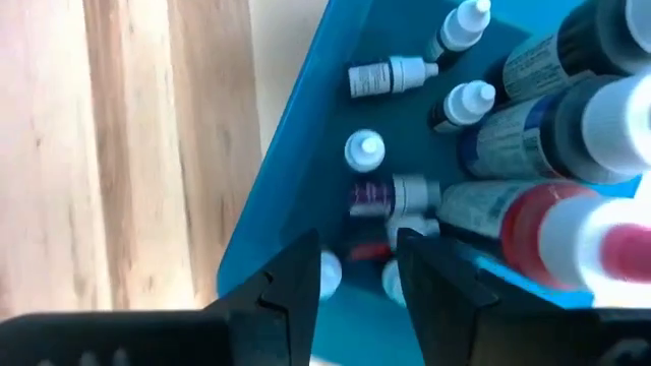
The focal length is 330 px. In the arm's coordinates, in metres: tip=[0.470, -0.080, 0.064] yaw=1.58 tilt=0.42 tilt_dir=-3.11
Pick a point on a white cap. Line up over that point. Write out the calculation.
White cap: pixel (615, 125)
Going straight down, the gripper lands at: (354, 228)
Offset right in the picture ≈ 0.068 m
Offset up in the picture ≈ 0.033 m
Picture right, in the arm's axes = (cos(yaw), sin(yaw)) = (cos(1.58), sin(1.58)) = (-0.009, 1.000)
Picture up, in the arm's axes = (-sin(yaw), cos(yaw)) = (-1.000, -0.009)
Move = offset right × picture right + offset up × picture up = 0.068 × (-0.009, 1.000) + 0.033 × (-1.000, -0.009) = (-0.034, 0.068) m
Target = tip + move = (0.470, -0.080) + (-0.034, 0.068) = (0.436, -0.012) m
Length of the move = √((-0.034)² + 0.068²) = 0.076 m
Already lined up (within 0.02 m)? 0.076 ≥ 0.02, so no
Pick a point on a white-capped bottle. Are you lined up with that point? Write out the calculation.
White-capped bottle: pixel (466, 105)
Going straight down, the gripper lands at: (354, 228)
Offset right in the picture ≈ 0.046 m
Offset up in the picture ≈ 0.054 m
Picture right, in the arm's axes = (cos(yaw), sin(yaw)) = (cos(1.58), sin(1.58)) = (-0.009, 1.000)
Picture up, in the arm's axes = (-sin(yaw), cos(yaw)) = (-1.000, -0.009)
Move = offset right × picture right + offset up × picture up = 0.046 × (-0.009, 1.000) + 0.054 × (-1.000, -0.009) = (-0.054, 0.046) m
Target = tip + move = (0.470, -0.080) + (-0.054, 0.046) = (0.416, -0.034) m
Length of the move = √((-0.054)² + 0.046²) = 0.071 m
Lined up (within 0.02 m)? 0.071 ≥ 0.02, so no
